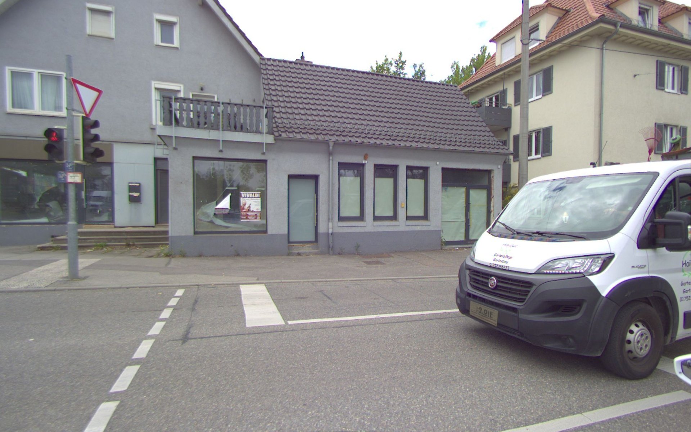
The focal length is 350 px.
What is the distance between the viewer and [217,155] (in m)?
10.5

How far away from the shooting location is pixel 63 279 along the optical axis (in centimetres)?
646

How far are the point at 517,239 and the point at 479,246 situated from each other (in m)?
0.49

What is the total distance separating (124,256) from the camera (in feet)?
29.6

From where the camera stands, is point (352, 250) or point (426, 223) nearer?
point (352, 250)

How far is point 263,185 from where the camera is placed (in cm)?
1084

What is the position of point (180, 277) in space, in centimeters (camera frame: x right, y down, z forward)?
(-334, 112, 706)

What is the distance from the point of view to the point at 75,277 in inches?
262

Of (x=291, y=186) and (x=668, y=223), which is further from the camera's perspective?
(x=291, y=186)

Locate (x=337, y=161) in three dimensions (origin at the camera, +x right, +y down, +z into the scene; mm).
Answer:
(-348, -1843, 11787)

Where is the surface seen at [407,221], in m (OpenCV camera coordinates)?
(2.10, 0.09, 12.54)

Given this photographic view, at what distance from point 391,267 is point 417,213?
13.6 ft

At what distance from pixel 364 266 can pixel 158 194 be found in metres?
9.42

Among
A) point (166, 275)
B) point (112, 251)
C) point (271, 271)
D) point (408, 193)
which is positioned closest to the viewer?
point (166, 275)

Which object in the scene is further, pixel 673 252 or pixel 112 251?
pixel 112 251

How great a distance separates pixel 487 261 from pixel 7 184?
57.9 feet

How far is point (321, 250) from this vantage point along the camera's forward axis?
11.4 m

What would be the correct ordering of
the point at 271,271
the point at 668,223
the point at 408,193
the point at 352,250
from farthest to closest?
the point at 408,193, the point at 352,250, the point at 271,271, the point at 668,223

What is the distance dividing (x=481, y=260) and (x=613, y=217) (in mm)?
1661

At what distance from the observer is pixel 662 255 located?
356 centimetres

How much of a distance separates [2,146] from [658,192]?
17227mm

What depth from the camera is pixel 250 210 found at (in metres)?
10.8

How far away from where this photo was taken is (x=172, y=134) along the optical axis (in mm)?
9772
